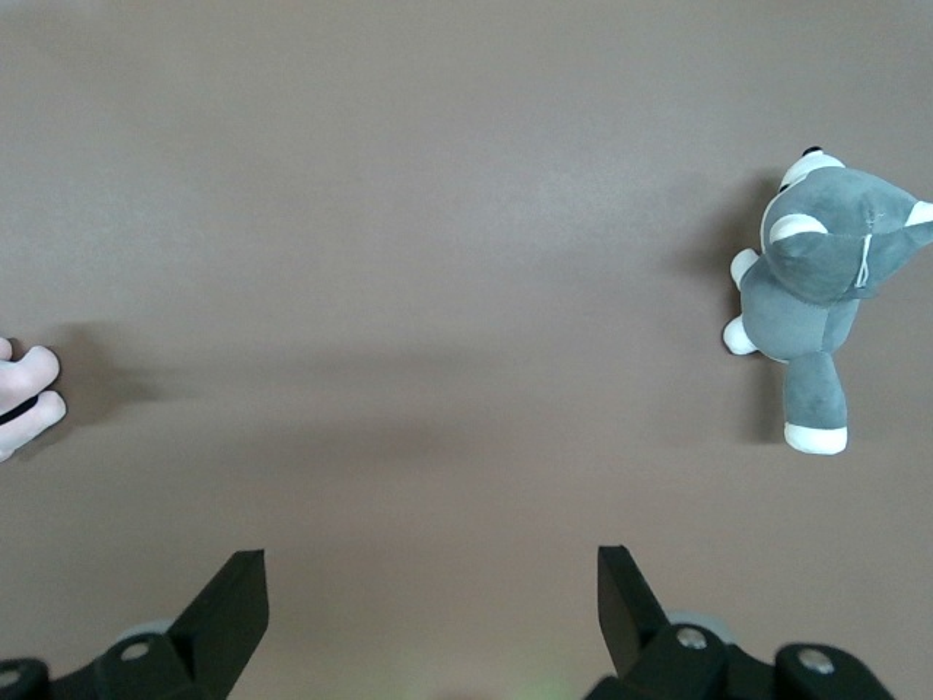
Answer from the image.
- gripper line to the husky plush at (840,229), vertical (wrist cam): Up by 124 millimetres.
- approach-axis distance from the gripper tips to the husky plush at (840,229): 295 millimetres.
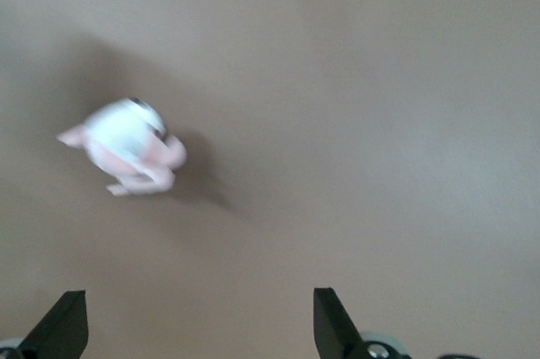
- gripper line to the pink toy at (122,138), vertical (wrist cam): Up by 40 millimetres.
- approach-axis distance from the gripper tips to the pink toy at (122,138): 372 millimetres.
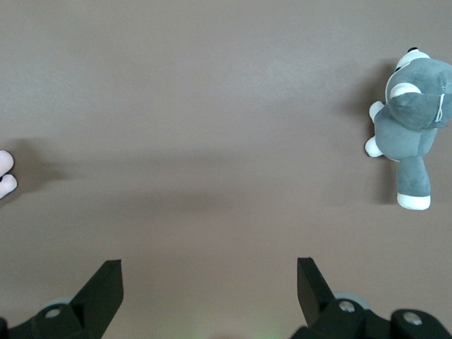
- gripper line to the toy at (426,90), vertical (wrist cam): Up by 124 millimetres.
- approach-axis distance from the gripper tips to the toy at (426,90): 294 millimetres.
